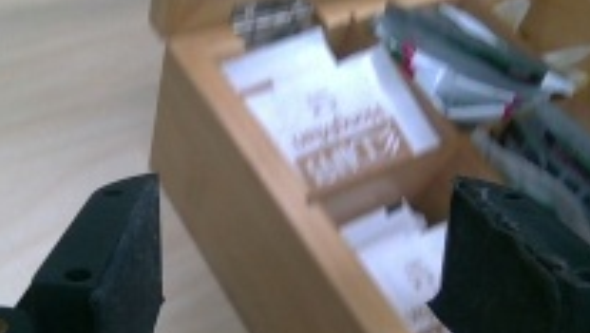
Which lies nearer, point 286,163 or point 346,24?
point 286,163

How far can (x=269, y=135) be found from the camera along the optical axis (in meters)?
0.203

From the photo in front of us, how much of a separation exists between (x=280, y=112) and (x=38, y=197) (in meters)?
0.110

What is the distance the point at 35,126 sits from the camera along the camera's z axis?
10.76 inches

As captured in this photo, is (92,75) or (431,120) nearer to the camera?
(431,120)

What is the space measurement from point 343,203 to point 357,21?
84mm

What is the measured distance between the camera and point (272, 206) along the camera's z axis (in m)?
0.193

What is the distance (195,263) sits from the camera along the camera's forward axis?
0.252 m

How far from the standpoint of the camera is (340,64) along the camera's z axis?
244 millimetres

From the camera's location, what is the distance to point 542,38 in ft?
1.120

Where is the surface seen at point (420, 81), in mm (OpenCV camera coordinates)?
(48, -33, 244)

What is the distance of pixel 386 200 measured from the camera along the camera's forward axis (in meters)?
0.230

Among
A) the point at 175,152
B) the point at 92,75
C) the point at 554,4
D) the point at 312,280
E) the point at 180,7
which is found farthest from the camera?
the point at 554,4

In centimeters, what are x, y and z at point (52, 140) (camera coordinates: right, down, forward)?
(-10.9, -1.1, 27.1)

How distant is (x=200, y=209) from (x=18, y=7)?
0.541 feet

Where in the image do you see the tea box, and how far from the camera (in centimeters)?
(277, 266), 20.2 centimeters

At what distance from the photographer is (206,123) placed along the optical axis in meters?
0.214

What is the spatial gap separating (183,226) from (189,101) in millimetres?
64
